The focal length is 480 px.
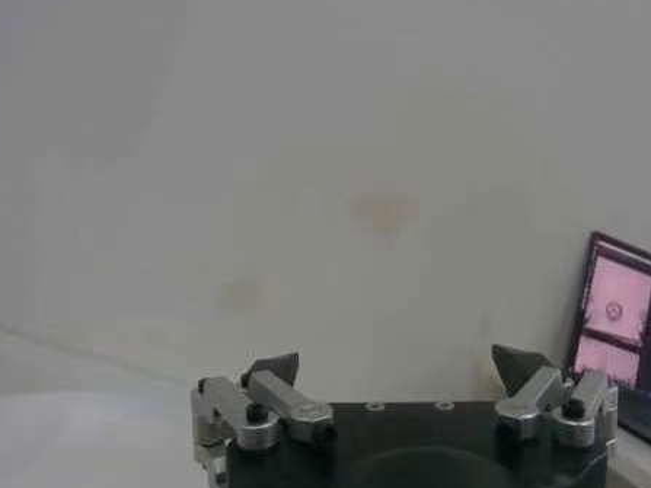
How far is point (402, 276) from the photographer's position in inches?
28.11

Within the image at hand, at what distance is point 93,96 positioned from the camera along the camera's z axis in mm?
699

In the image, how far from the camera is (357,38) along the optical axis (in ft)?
2.315

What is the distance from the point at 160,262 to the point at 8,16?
391mm

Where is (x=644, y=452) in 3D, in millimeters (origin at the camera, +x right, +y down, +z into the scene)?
(327, 214, 455)

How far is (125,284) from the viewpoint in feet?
2.252

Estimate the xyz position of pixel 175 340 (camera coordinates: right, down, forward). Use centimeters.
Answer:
(-20.6, 13.4, 69.1)

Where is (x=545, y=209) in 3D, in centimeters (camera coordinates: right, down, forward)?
(35.1, -5.6, 73.3)

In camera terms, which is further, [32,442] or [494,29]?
[494,29]

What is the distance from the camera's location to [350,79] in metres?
0.706

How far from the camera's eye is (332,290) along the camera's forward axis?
0.707 meters

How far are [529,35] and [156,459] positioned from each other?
762 millimetres

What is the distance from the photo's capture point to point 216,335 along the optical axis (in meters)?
0.696

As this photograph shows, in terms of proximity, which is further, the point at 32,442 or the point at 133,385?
the point at 133,385

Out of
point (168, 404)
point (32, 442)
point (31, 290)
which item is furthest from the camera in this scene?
point (31, 290)

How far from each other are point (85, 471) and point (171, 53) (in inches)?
21.31

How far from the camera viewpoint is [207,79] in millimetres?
696

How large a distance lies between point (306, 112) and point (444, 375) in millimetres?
443

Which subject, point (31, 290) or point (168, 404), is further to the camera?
point (31, 290)

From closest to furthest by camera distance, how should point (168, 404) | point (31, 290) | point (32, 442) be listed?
point (32, 442), point (168, 404), point (31, 290)

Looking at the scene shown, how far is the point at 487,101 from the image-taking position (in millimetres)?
722

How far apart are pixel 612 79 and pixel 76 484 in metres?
0.880

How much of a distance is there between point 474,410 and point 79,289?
25.37 inches
